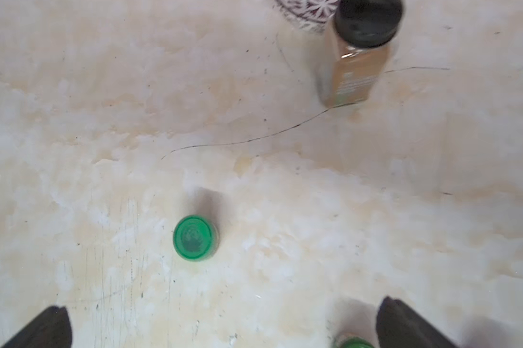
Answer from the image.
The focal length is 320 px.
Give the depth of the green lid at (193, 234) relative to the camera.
The camera is 255 mm from the green lid at (193, 234).
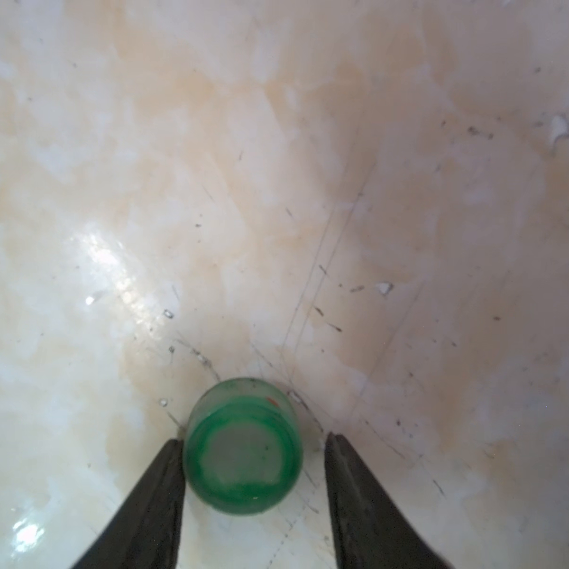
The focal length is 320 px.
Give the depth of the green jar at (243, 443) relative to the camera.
The camera is 86 mm from the green jar at (243, 443).
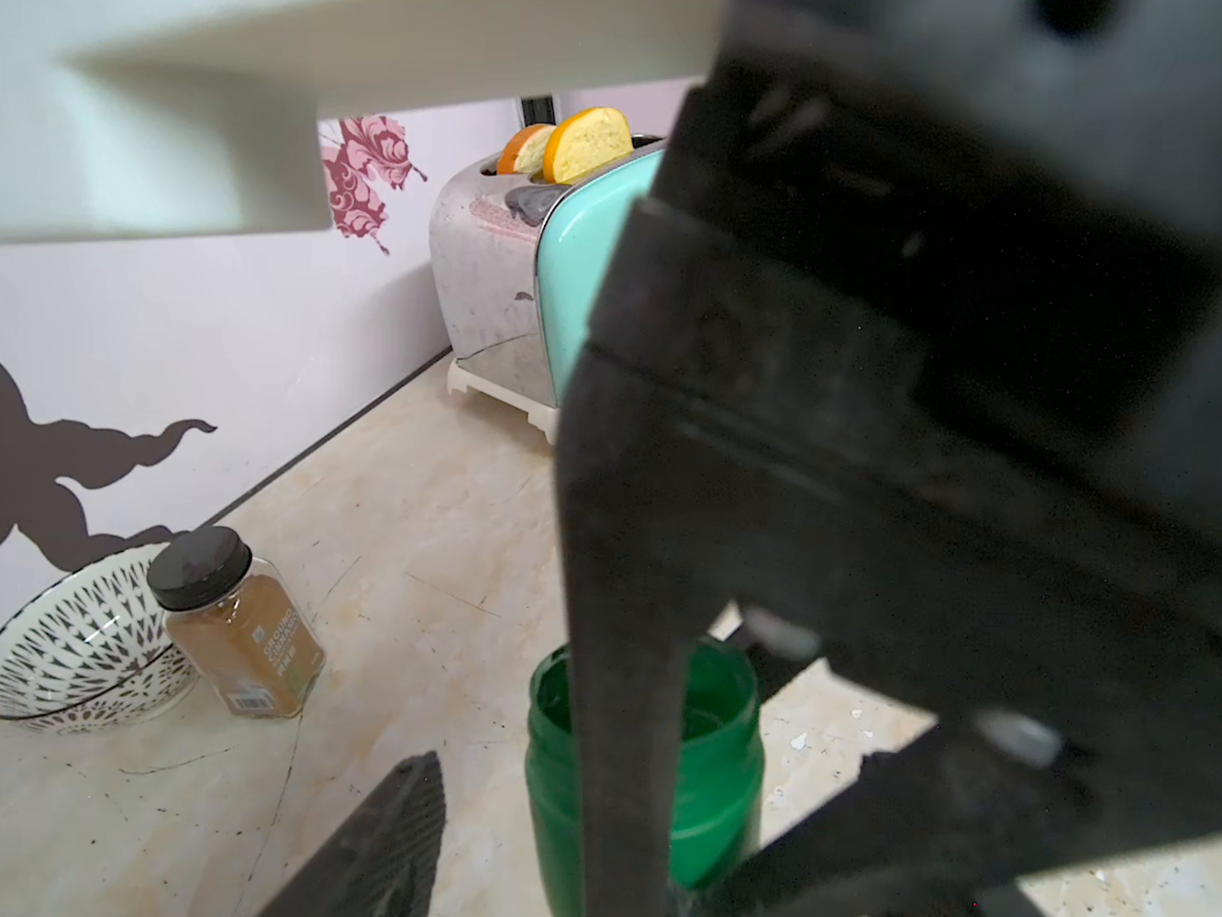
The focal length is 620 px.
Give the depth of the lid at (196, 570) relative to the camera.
The camera is 306 mm from the lid at (196, 570).
